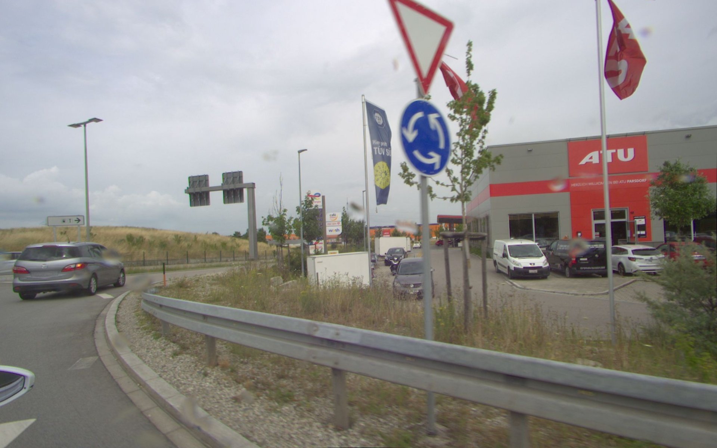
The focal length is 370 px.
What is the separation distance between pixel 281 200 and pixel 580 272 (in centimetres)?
1616

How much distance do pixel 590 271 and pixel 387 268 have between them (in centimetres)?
1490

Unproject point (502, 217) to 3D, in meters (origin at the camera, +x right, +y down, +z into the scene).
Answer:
(11.77, -1.02, 30.02)

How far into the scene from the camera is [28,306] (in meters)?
9.10

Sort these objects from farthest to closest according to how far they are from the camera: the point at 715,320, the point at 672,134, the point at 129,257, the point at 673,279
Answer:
the point at 129,257
the point at 672,134
the point at 673,279
the point at 715,320

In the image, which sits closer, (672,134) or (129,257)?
(672,134)

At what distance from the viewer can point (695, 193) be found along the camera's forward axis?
15.7m

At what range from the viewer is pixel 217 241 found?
66.5m

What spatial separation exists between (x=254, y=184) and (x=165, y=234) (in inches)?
1180

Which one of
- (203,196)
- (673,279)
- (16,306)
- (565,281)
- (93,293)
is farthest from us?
(203,196)

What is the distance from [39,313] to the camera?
26.3 ft

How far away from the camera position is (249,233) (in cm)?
3487

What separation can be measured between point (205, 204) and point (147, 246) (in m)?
17.7

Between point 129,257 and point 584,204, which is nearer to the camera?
point 584,204

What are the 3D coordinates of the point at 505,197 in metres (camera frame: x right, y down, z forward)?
(11.98, -2.60, 30.00)

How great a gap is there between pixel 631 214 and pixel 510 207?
8.74 m

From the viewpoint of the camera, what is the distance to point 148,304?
6526 mm

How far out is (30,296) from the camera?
1052cm

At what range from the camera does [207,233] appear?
7450cm

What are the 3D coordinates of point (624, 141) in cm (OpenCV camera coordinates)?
(2044, -663, 2820)

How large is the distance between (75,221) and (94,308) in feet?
43.3

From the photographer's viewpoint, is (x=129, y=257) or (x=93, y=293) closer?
(x=93, y=293)

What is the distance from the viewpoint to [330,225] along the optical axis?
1252 inches
